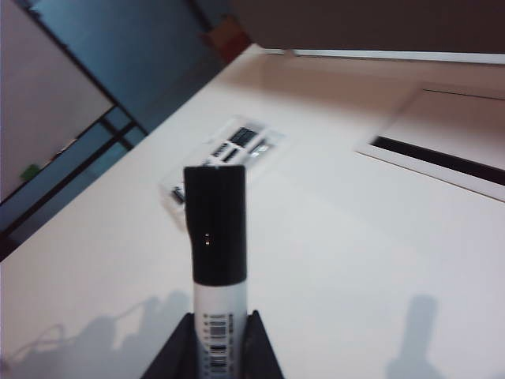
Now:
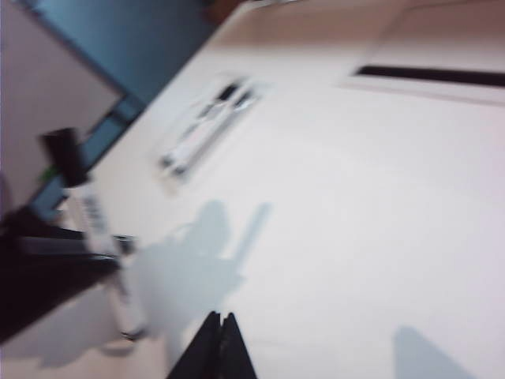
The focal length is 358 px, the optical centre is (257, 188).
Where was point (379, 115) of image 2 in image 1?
[394, 189]
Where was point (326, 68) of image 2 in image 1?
[341, 131]
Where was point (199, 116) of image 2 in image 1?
[213, 154]
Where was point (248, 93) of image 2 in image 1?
[265, 140]
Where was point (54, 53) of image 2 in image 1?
[51, 56]
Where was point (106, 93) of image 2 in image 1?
[98, 101]
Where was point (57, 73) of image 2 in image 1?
[52, 75]
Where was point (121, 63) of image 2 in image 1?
[116, 73]
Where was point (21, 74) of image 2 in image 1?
[14, 73]
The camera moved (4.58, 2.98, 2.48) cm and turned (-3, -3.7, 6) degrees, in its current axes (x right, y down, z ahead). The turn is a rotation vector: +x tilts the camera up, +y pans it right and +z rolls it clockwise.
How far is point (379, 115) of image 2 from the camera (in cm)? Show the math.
Match in image 1: (394, 189)
Lens distortion: small
Without the rotation = (394, 189) rotated by (3, 3.7, -6) degrees = (420, 154)
Parallax in x = 420 - 379 = 41 px
Pixels from centre = 420 - 257 = 163 px
Depth = (focal length * move right - pixels from centre * move ahead) / parallax = (358 * 4.58 - 163 * 2.48) / 41 = (1639.64 - 404.24) / 41 = 1235.4 / 41 = 30.1 cm
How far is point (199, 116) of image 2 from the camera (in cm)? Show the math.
Match in image 1: (213, 154)
Lens distortion: small
Without the rotation = (213, 154) rotated by (3, 3.7, -6) degrees = (232, 139)
Parallax in x = 232 - 199 = 33 px
Pixels from centre = 232 - 257 = -25 px
Depth = (focal length * move right - pixels from centre * move ahead) / parallax = (358 * 4.58 - (-25) * 2.48) / 33 = (1639.64 - (-62)) / 33 = 1701.64 / 33 = 51.6 cm
